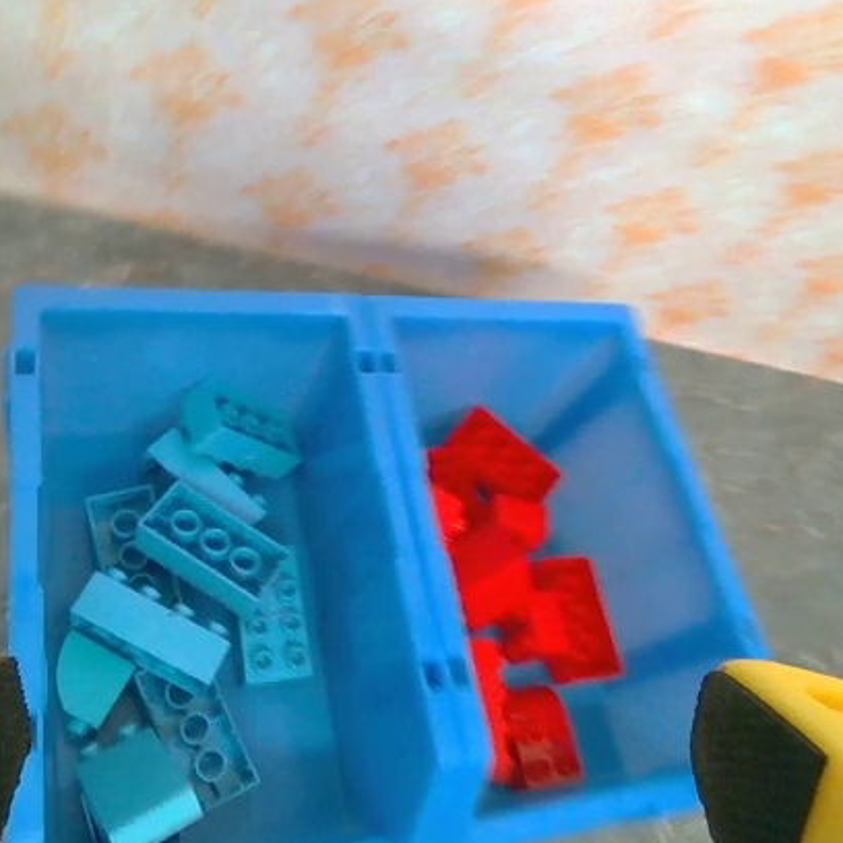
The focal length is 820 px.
### What's the approach distance from the fingertips to the red lego at (x=482, y=455)?
around 0.335 meters

### What depth does the camera see the blue lego at (x=189, y=534) at?
around 0.365 meters

### sideways + vertical offset from gripper axis to the blue brick at (x=193, y=724)
left: 0.073 meters, then down: 0.210 meters

